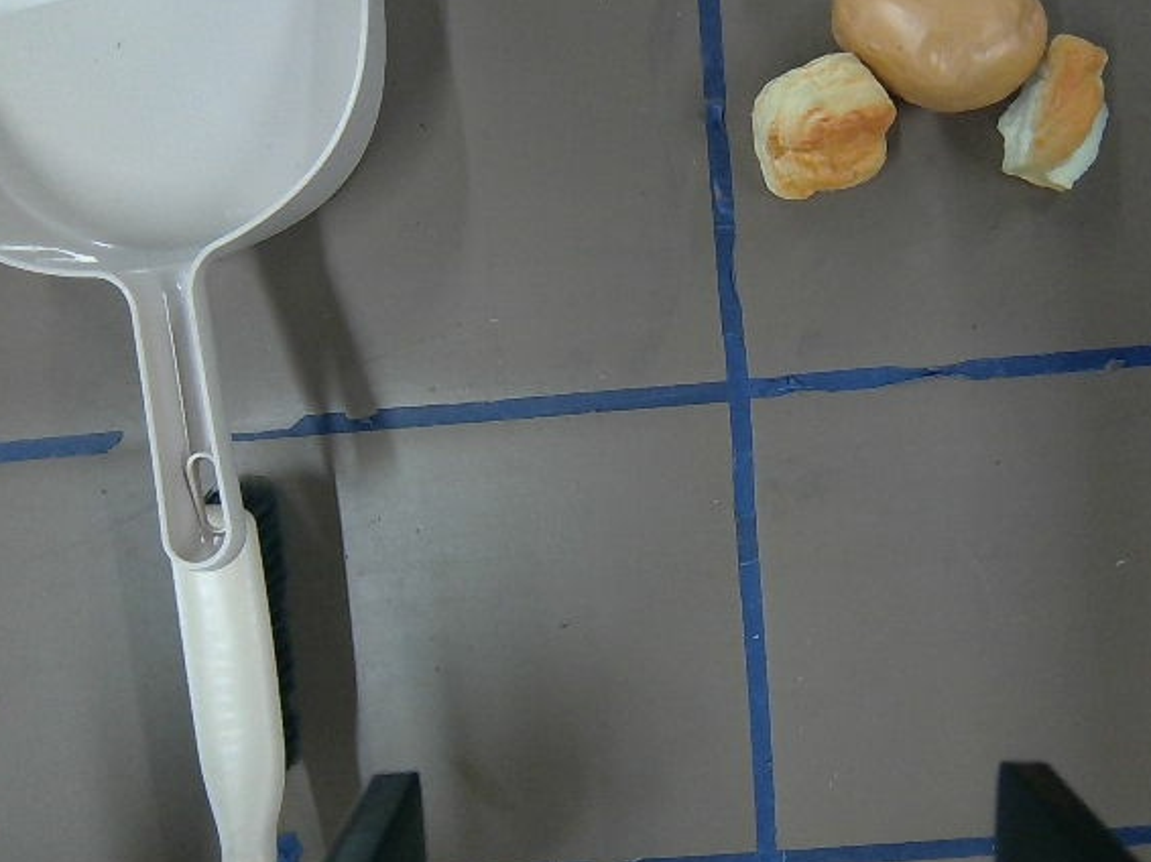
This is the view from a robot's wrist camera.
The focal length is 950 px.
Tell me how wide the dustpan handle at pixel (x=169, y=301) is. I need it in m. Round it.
Roughly 0.03 meters
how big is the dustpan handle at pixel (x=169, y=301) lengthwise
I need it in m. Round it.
Roughly 0.13 meters
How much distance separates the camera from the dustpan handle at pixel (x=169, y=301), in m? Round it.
Roughly 0.39 meters
